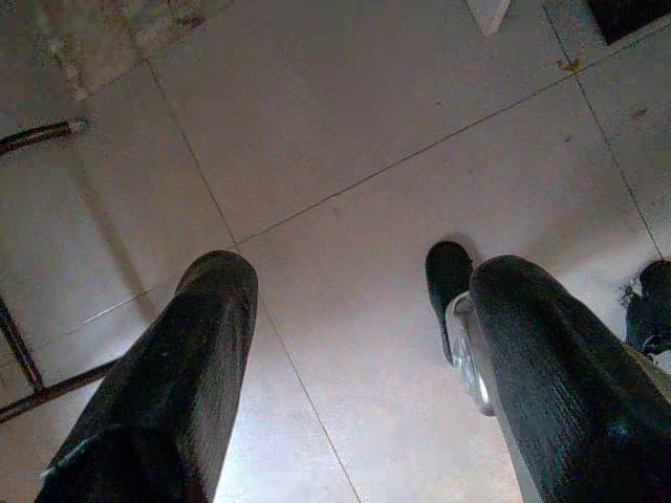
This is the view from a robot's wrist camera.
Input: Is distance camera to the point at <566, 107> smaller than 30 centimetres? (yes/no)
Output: no
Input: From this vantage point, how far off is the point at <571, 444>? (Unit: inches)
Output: 2.5
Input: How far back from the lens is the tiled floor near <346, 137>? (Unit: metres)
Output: 0.667
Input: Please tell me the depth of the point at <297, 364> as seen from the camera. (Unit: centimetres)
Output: 71.7
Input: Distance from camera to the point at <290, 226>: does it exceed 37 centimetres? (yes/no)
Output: yes
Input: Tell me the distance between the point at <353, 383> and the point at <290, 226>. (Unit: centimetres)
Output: 27.8
